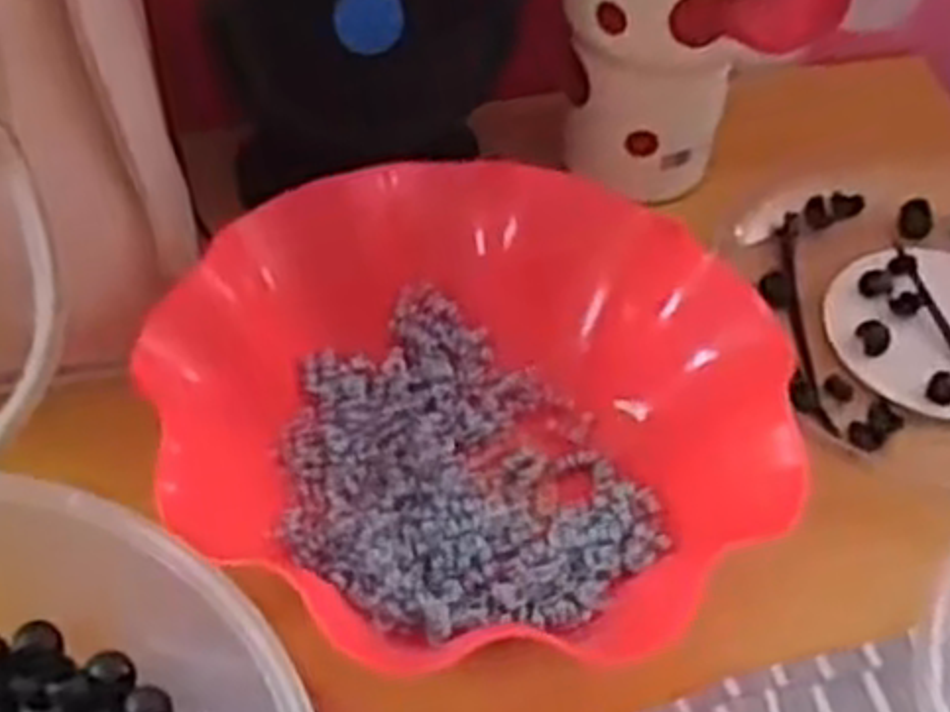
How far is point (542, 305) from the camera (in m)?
0.516
